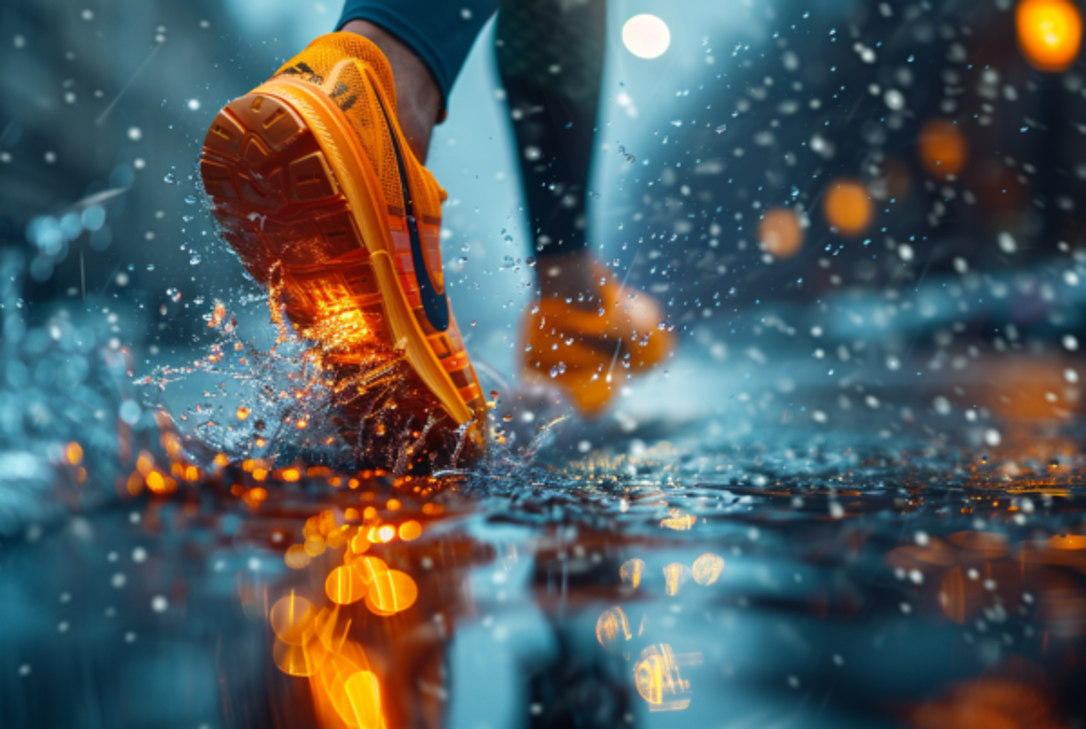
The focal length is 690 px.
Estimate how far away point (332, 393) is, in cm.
43.6
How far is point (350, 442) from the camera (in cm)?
45.8
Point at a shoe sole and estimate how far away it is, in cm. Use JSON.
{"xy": [317, 219], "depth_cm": 40.0}
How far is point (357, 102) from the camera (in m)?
0.431
